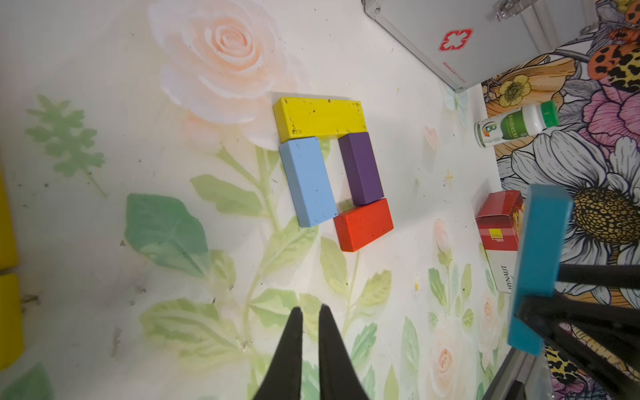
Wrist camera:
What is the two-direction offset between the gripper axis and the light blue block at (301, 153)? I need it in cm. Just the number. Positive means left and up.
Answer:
+0.9, +3.8
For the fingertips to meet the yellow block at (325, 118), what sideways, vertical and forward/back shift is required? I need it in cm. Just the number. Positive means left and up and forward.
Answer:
-1.0, +5.6, +13.0
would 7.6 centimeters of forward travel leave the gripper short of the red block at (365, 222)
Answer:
yep
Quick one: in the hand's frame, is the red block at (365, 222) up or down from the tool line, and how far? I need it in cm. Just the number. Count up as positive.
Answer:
-2.2
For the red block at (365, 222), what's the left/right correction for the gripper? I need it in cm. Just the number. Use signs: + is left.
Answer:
-4.6
